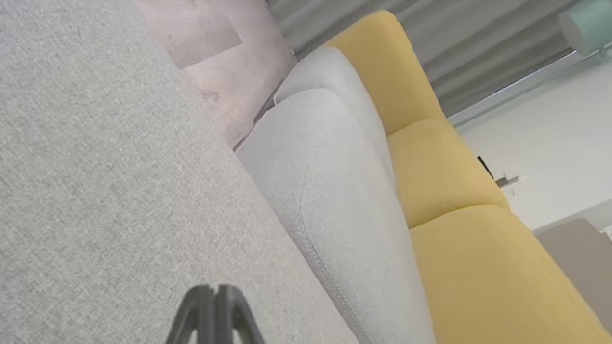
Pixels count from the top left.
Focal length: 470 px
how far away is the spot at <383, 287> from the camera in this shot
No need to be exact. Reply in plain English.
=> 30 in.
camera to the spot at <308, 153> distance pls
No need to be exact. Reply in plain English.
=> The depth is 35 in.
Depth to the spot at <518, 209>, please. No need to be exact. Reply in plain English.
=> About 85 in from the camera.
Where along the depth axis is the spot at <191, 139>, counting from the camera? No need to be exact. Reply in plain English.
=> Around 13 in.
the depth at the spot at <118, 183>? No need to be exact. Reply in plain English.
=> Close to 8 in.
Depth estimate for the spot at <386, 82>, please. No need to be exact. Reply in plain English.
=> 112 in or so.
